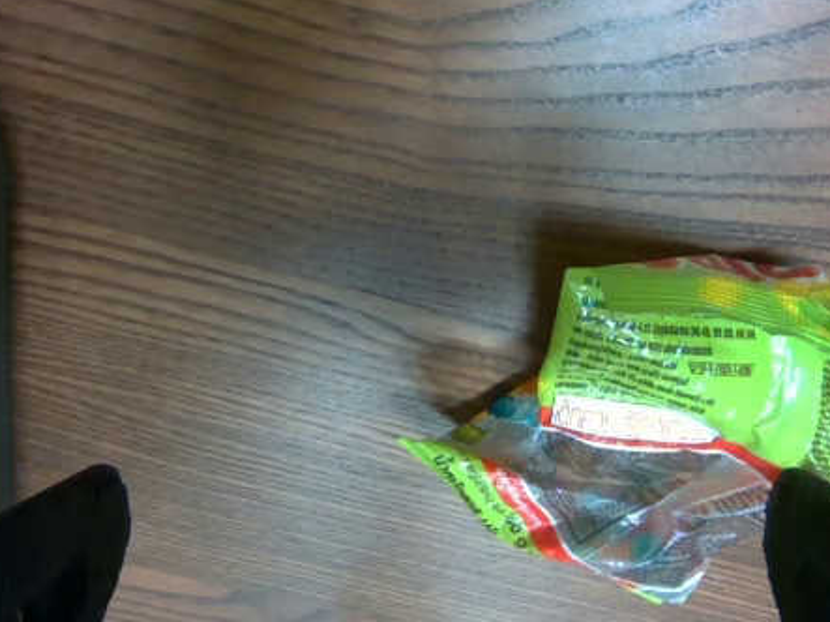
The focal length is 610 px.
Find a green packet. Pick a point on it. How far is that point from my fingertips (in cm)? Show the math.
Where the fingertips would meet: pixel (433, 502), depth ≈ 9.5 cm
Green packet: pixel (718, 381), depth ≈ 16.2 cm
Ahead = object depth - fingertip depth = 16.2 - 9.5 = 6.7 cm
Right of the fingertips ≈ 7.5 cm
Down from the fingertips ≈ -0.9 cm
Distance = sqrt(ahead^2 + right^2 + down^2) = sqrt(6.7^2 + 7.5^2 + (-0.9)^2) = 10.1 cm
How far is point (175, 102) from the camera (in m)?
0.193
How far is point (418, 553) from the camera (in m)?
0.266
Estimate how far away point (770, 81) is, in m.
0.178
